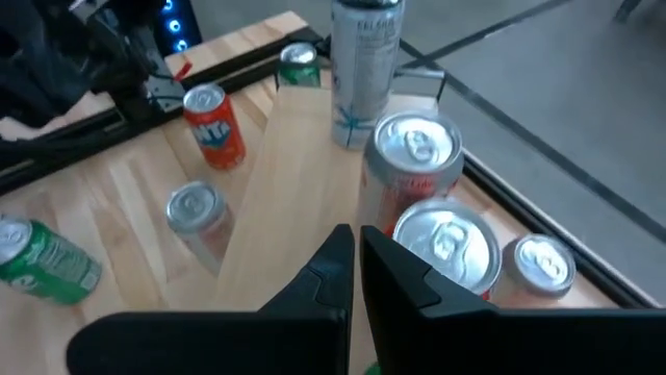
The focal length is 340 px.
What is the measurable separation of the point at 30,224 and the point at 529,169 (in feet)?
5.74

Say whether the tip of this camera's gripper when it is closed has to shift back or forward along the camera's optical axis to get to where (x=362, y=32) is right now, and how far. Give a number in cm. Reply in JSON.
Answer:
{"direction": "forward", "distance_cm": 14.2}

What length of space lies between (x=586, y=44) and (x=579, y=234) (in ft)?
4.70

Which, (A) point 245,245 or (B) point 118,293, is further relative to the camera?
(B) point 118,293

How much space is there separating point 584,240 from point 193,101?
157.4 cm

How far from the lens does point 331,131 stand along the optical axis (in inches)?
14.65

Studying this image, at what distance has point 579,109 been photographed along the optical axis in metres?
1.78

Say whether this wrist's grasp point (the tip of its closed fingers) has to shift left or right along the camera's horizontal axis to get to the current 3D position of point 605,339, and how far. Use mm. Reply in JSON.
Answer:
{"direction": "right", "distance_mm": 19}

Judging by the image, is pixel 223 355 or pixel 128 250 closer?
pixel 223 355

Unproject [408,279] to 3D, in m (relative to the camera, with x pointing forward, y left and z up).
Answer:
(0.070, -0.016, -0.020)

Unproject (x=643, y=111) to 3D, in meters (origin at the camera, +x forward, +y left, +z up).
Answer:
(1.766, -1.649, 0.378)

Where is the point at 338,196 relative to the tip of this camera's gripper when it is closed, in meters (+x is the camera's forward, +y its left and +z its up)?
(0.223, 0.003, 0.006)

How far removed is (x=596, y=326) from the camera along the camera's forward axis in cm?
3.5

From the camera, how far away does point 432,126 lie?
219mm

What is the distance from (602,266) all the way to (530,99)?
1691 millimetres

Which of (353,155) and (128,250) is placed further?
(128,250)

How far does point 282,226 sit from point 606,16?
9.843 feet

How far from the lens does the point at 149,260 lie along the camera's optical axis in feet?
1.47

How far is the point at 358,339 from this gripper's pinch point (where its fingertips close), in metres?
0.18

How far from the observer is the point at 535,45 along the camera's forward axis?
2113 millimetres

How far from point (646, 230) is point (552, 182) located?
1.284 ft

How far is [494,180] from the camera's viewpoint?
0.50 meters

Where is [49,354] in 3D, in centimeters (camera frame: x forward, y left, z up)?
(38.5, 32.3, -19.6)

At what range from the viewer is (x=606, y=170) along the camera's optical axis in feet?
5.13

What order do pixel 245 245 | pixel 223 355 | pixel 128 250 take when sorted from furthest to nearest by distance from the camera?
pixel 128 250 → pixel 245 245 → pixel 223 355

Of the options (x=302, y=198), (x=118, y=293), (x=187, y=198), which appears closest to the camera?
(x=302, y=198)

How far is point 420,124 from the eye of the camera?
219 mm
